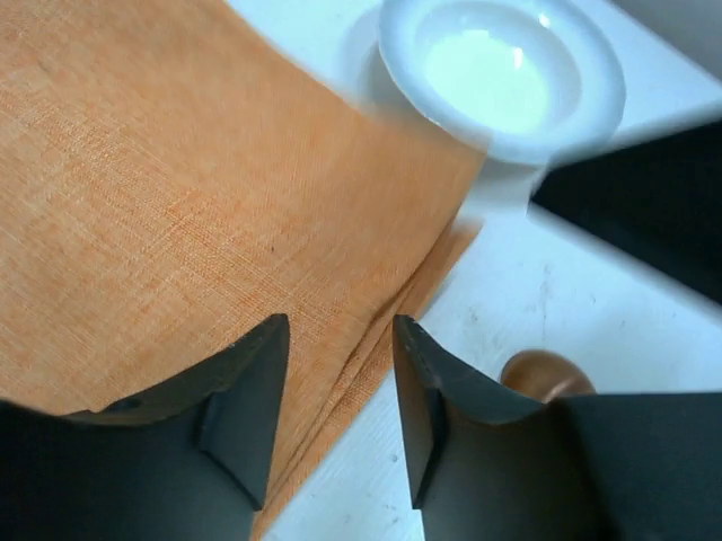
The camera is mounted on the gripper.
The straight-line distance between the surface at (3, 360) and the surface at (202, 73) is 19.5 centimeters.
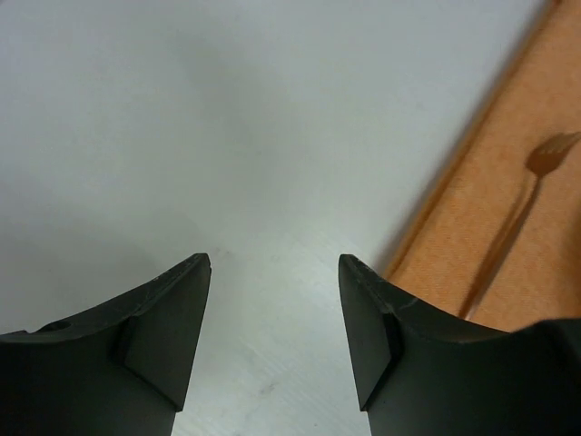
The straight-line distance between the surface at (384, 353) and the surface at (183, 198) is 17.9 centimeters.
